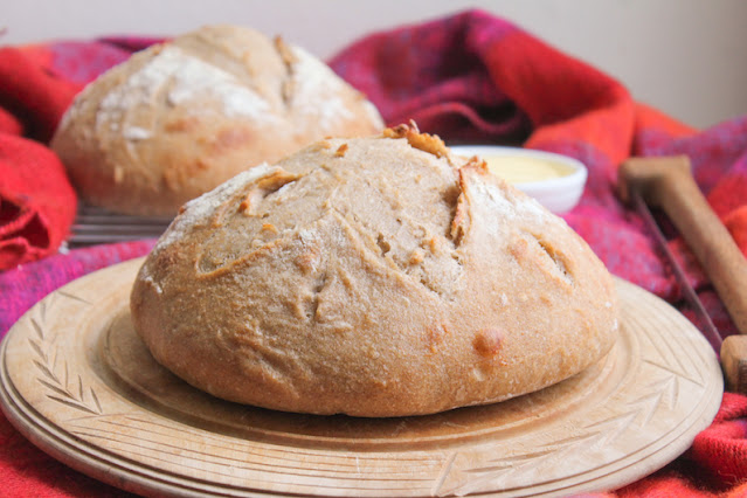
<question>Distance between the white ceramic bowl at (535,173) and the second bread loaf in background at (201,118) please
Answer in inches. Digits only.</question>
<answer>8.0</answer>
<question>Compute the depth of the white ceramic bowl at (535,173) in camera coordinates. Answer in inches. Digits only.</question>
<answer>28.1</answer>
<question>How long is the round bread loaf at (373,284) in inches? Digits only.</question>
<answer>7.3</answer>
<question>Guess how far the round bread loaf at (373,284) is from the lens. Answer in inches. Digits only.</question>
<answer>17.6</answer>
